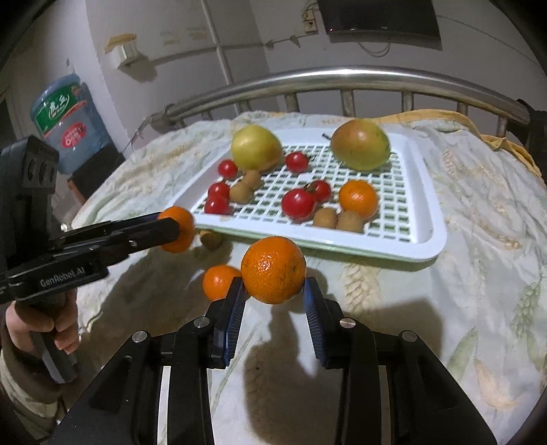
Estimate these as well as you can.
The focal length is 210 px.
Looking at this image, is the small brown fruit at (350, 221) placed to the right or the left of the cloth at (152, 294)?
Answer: Right
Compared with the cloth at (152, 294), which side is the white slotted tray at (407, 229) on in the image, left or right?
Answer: Right
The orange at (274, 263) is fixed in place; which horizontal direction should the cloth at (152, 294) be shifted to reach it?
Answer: Right
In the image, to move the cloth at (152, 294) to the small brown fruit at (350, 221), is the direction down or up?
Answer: Up
